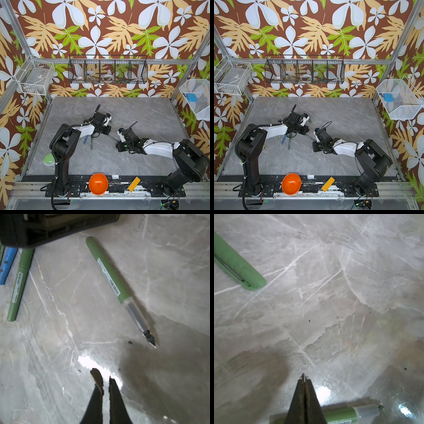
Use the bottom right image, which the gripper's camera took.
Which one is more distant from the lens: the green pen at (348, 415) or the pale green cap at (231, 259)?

The green pen.

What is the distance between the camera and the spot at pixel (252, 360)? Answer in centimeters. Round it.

10 cm.

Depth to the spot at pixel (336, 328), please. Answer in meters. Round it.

0.14 m.

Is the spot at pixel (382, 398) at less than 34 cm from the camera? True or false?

True.

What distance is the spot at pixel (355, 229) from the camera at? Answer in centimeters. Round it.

18 cm.

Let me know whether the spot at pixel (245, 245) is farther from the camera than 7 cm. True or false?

True.

